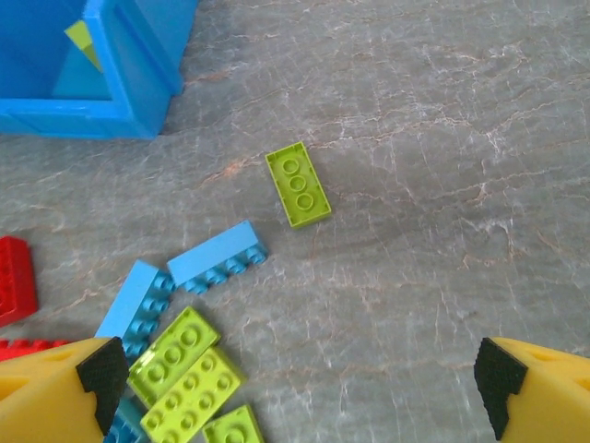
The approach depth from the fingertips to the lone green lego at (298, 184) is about 0.196 m.
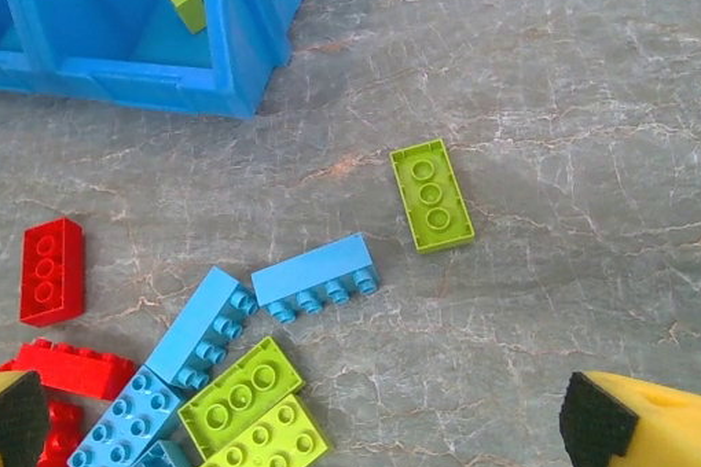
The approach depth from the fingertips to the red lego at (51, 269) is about 0.216 m.
